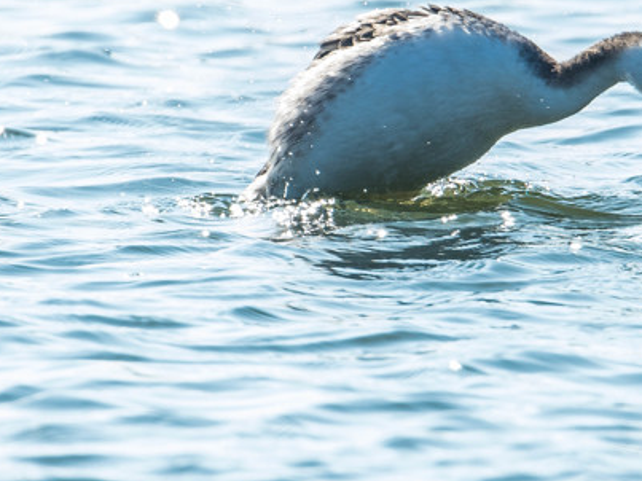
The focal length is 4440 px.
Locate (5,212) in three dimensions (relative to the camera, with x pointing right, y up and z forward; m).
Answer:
(-1.41, 0.13, 19.95)

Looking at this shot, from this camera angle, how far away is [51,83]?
24264 millimetres

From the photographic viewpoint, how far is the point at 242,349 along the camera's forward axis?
16702 mm

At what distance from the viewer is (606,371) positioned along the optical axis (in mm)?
16271

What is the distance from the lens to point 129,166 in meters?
21.6

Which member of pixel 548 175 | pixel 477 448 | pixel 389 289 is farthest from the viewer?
pixel 548 175

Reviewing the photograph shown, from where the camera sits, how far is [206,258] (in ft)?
61.9

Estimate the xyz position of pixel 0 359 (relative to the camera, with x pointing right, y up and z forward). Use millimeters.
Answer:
(-1178, -436, 16387)

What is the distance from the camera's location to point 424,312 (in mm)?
17537

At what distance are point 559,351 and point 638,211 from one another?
3.82 m

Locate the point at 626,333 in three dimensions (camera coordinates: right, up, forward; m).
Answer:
(1.18, -0.36, 17.09)

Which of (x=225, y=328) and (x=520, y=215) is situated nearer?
(x=225, y=328)

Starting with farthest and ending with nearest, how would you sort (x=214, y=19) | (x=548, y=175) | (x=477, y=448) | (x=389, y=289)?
1. (x=214, y=19)
2. (x=548, y=175)
3. (x=389, y=289)
4. (x=477, y=448)

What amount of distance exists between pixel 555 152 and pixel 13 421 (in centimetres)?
787

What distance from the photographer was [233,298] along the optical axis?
17.8m

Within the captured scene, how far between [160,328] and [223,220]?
3.05 m

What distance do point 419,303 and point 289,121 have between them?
2460mm

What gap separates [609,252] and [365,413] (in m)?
3.90

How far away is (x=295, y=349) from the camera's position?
16712 millimetres

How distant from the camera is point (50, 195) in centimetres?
2061

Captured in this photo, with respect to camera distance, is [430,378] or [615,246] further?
[615,246]

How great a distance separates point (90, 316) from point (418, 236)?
281 centimetres

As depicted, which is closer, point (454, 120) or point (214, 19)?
point (454, 120)
